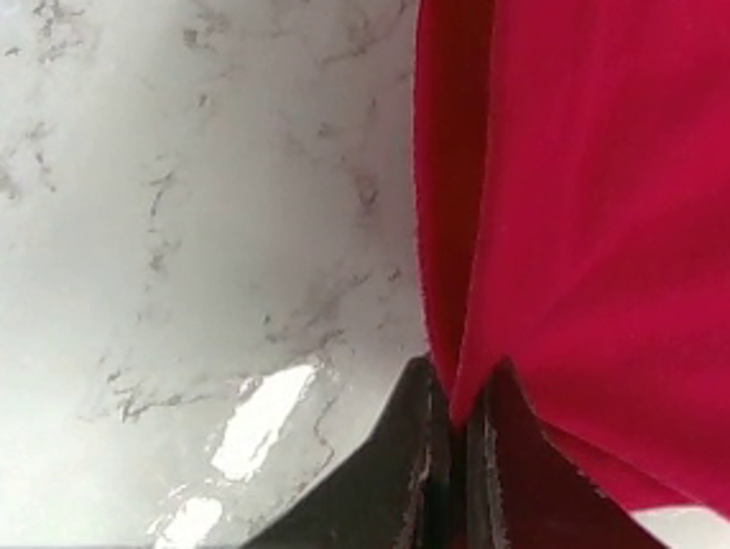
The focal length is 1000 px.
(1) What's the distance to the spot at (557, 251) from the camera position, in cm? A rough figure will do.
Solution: 15cm
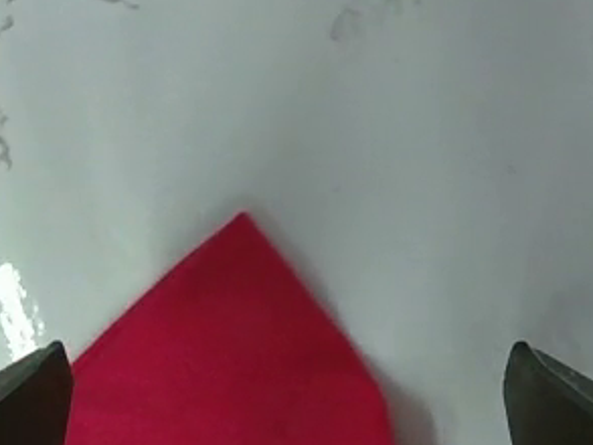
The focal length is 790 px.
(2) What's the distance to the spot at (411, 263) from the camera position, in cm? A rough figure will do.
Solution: 16cm
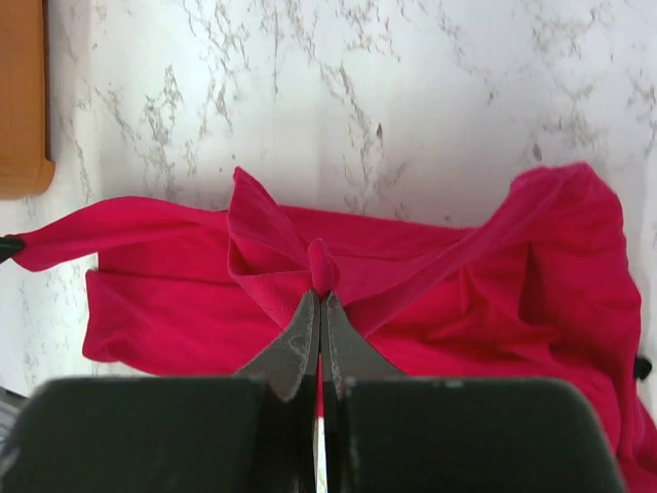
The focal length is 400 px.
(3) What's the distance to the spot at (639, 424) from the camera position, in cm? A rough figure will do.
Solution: 27cm
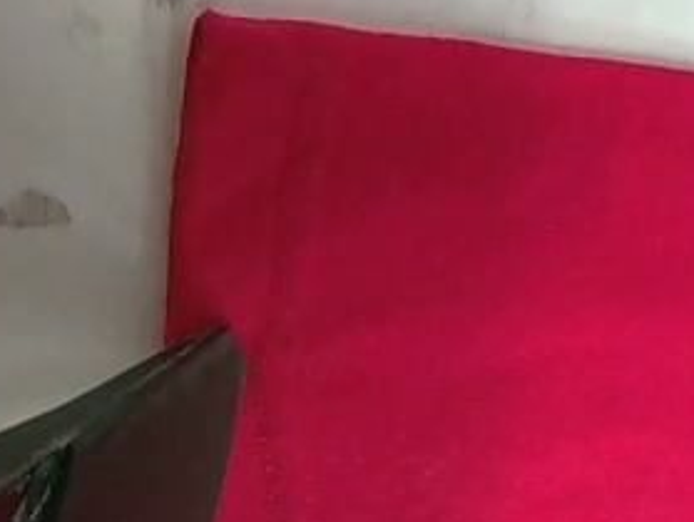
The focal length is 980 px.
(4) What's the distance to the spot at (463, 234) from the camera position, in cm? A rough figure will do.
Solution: 16cm
